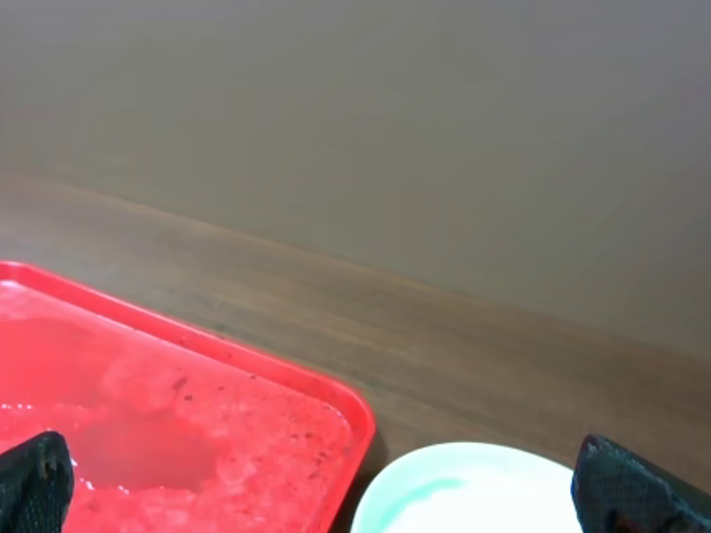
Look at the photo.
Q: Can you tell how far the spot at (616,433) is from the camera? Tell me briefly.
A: 17.1 inches or so.
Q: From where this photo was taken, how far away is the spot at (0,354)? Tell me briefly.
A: 15.0 inches, roughly.
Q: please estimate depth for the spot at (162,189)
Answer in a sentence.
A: I'd say 27.7 inches.
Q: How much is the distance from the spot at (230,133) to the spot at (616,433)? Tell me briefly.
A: Close to 20.5 inches.
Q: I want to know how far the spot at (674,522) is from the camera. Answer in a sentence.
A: The camera is 2.8 inches from the spot at (674,522).
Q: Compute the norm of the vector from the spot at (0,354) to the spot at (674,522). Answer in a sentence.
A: I get 17.3 inches.
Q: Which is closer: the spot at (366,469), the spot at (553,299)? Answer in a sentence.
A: The spot at (366,469) sits closer.
